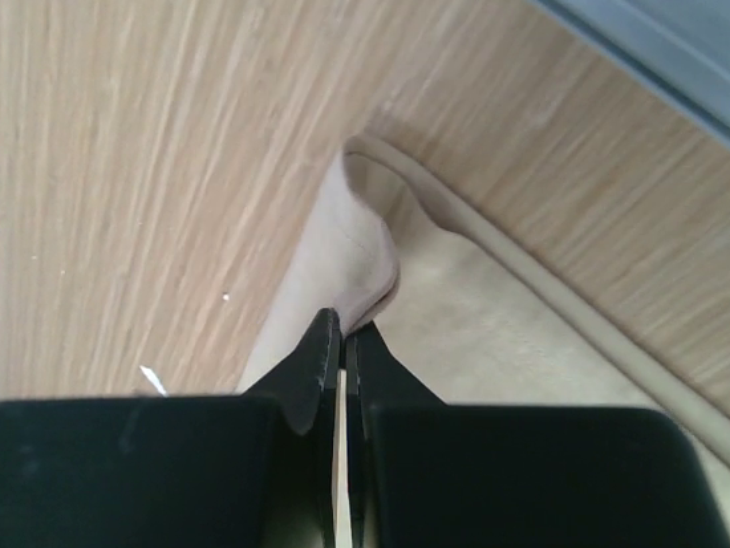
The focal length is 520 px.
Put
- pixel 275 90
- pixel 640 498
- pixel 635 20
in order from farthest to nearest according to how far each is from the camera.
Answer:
pixel 275 90 → pixel 635 20 → pixel 640 498

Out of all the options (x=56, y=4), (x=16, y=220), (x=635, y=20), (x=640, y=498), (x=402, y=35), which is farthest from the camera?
(x=16, y=220)

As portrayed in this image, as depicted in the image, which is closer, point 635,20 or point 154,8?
point 635,20

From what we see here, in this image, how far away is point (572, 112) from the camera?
14.3 cm

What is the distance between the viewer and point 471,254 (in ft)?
0.571

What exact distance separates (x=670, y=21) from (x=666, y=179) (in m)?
0.039

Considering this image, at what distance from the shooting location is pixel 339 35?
0.565 feet

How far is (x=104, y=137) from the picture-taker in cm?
26.7

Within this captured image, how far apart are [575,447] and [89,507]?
0.099 ft

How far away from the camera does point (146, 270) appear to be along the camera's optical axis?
0.957 feet

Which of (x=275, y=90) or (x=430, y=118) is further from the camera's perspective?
(x=275, y=90)

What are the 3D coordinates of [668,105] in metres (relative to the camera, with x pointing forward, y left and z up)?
(0.130, -0.077, 0.043)

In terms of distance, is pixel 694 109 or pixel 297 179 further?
pixel 297 179

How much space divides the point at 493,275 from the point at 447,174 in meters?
0.037

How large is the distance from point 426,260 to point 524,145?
51mm

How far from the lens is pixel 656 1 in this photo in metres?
0.125

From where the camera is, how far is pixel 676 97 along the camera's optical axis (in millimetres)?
131

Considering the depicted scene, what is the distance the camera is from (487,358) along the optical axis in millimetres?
187

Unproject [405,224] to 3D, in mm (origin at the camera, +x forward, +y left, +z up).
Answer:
(181, -14, 17)

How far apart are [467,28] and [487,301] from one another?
0.087m

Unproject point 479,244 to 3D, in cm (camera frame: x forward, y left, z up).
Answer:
(17.2, -3.8, 1.0)

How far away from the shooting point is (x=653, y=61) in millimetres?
130

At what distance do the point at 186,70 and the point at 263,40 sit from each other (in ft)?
0.154
